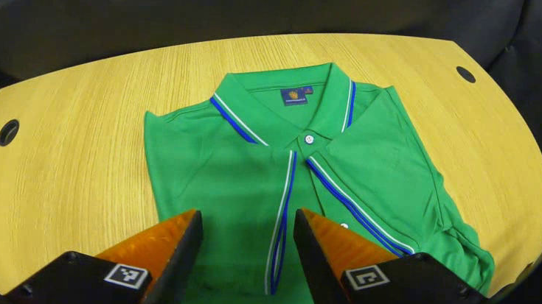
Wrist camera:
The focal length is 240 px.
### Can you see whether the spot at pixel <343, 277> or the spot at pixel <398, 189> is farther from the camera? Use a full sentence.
In this photo, of the spot at pixel <343, 277> and the spot at pixel <398, 189>, the more distant one is the spot at pixel <398, 189>.

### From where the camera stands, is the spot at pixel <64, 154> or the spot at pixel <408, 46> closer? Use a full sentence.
Depth-wise, of the spot at pixel <64, 154> and the spot at pixel <408, 46>, the nearer is the spot at pixel <64, 154>.

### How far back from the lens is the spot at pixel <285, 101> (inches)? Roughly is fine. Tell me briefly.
The depth of the spot at pixel <285, 101> is 10 inches.

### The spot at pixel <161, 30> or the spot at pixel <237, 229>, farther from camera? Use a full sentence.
From the camera's viewpoint, the farther of the spot at pixel <161, 30> and the spot at pixel <237, 229> is the spot at pixel <161, 30>.

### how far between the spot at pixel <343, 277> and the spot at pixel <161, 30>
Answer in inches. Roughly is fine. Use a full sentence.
Taking depth into account, the spot at pixel <343, 277> and the spot at pixel <161, 30> are 15 inches apart.

